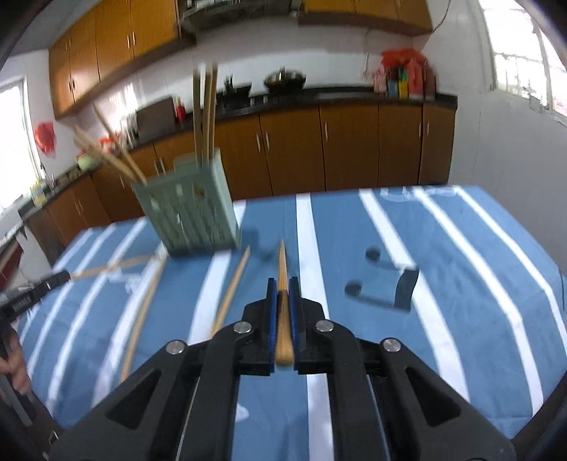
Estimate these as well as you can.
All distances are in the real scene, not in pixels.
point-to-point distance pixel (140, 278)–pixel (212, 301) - 156 mm
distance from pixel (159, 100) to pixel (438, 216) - 2141 mm
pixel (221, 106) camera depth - 1388 mm
